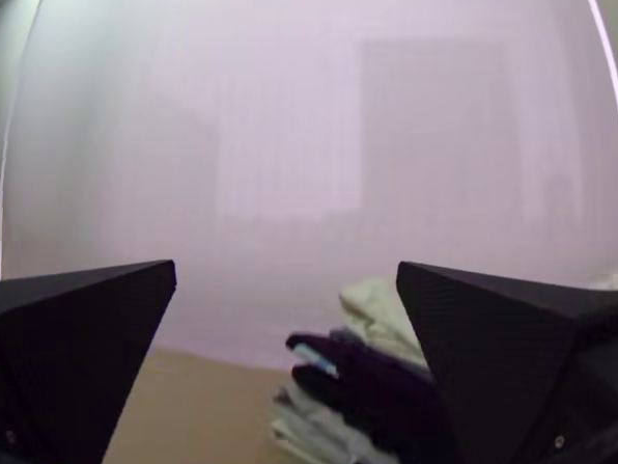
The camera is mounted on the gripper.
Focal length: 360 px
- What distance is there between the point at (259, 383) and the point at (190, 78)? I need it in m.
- 0.680 meters.
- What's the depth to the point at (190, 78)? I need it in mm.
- 759 millimeters.
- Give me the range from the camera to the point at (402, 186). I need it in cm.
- 67.3 centimeters.
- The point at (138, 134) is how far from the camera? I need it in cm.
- 79.2 centimeters.
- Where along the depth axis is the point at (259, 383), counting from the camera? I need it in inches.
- 20.7 inches.
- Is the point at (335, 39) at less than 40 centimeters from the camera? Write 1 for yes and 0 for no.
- 0
